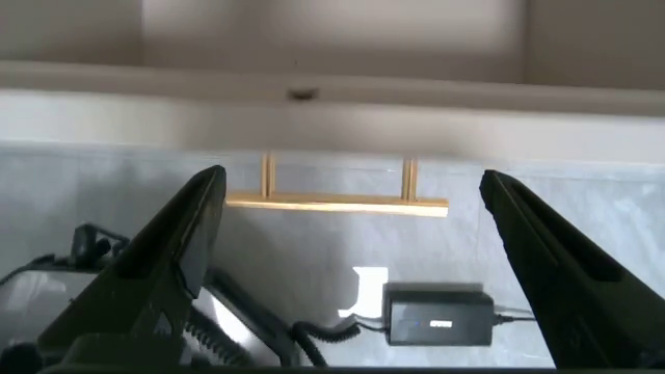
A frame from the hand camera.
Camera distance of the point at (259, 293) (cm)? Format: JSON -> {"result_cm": 73.4}
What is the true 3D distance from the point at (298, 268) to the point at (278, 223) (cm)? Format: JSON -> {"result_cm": 10.8}
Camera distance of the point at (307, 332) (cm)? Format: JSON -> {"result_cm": 74.2}
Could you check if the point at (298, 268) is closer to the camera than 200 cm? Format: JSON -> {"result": true}
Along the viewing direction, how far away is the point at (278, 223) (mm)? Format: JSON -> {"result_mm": 708}
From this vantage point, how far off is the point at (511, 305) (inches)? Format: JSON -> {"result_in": 29.1}
